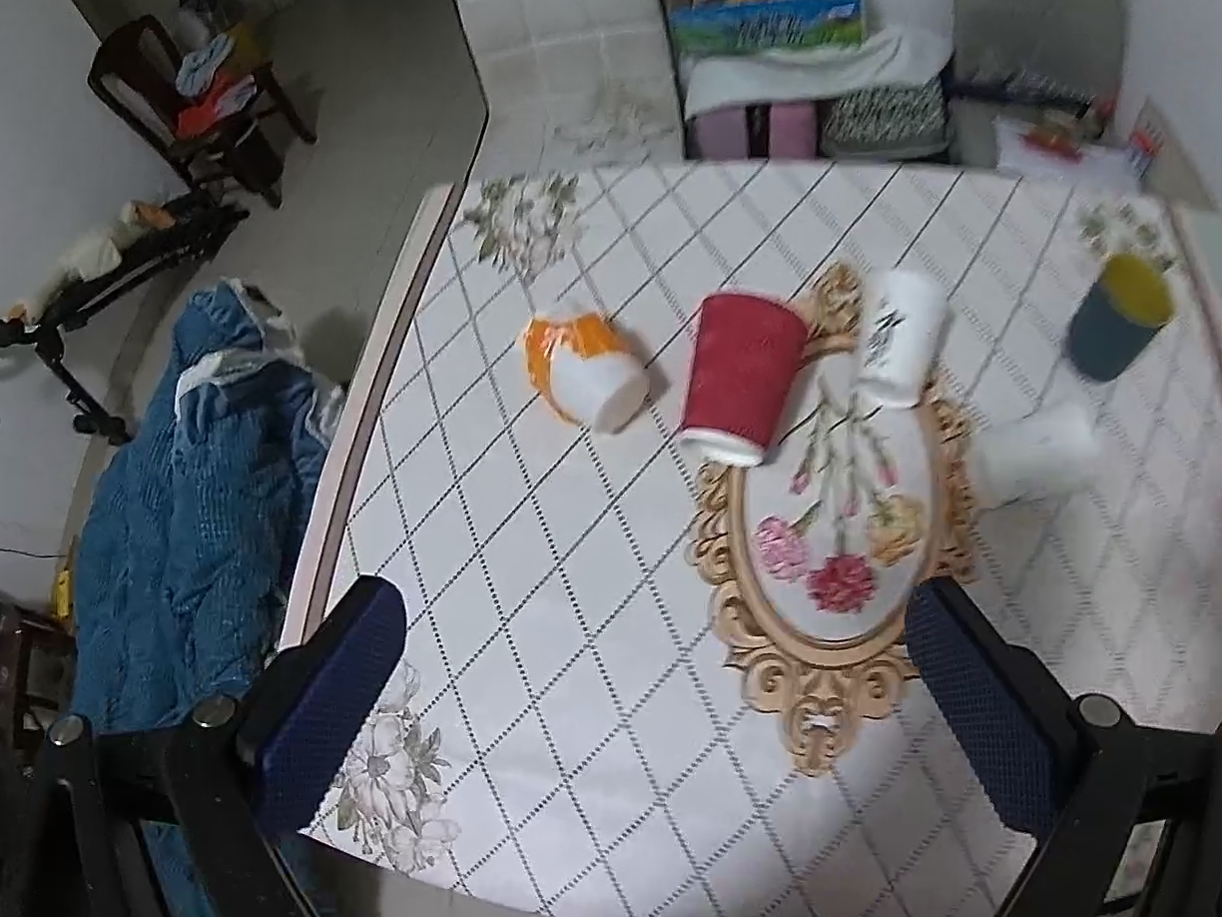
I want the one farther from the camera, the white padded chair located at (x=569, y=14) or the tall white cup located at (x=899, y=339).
white padded chair

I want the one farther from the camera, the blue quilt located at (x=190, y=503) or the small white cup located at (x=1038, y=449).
blue quilt

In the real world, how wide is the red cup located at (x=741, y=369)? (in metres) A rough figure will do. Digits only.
0.08

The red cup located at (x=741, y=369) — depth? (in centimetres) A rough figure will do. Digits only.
43

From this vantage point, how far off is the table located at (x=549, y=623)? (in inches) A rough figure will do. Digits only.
17

